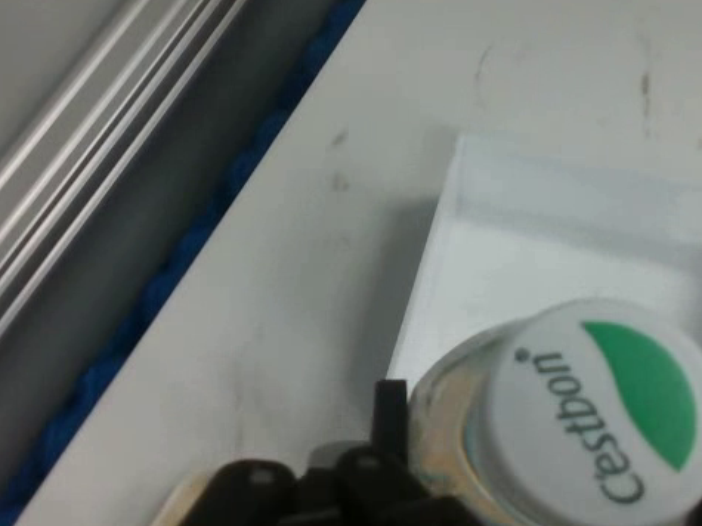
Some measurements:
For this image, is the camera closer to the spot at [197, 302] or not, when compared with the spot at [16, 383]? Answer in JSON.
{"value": true}
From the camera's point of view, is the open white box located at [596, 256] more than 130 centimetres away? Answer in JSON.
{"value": false}
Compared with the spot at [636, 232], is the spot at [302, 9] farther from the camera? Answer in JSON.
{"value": true}
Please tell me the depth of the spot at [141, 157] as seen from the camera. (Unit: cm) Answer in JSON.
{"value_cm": 76.3}
